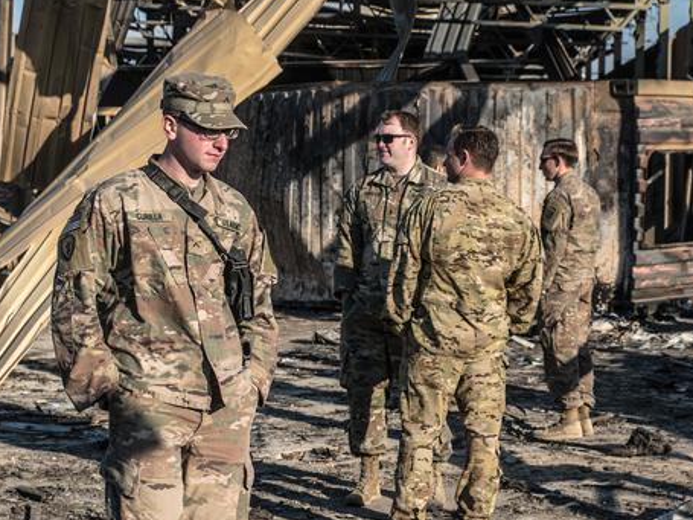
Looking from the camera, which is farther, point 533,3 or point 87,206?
point 533,3

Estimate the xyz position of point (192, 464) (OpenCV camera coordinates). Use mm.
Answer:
(-468, 621, 4006)

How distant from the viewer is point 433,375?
6101mm

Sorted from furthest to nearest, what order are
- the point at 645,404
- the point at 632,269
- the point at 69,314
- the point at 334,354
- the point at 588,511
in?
the point at 632,269 > the point at 334,354 > the point at 645,404 > the point at 588,511 > the point at 69,314

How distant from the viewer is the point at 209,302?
402 centimetres

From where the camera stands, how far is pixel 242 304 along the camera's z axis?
4094mm

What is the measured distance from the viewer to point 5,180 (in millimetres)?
10263

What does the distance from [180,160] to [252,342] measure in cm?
61

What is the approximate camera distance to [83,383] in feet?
12.6

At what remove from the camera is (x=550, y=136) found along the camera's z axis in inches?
584

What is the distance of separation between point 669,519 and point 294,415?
10.8 feet

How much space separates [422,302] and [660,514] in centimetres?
183

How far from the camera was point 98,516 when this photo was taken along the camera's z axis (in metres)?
6.62

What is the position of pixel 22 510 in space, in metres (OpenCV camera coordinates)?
(-1.67, 1.29, 6.73)

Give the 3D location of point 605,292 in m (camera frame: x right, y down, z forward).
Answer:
(2.90, 0.36, 14.99)

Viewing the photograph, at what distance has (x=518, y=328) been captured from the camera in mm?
6341

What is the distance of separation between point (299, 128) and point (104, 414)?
6.88 meters

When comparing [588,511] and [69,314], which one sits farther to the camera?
[588,511]

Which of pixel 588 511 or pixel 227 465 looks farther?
pixel 588 511

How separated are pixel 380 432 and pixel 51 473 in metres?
1.99

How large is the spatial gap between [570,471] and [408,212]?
8.13ft

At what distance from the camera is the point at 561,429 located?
881 centimetres

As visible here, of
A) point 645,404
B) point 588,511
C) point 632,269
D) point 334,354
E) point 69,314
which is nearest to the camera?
point 69,314
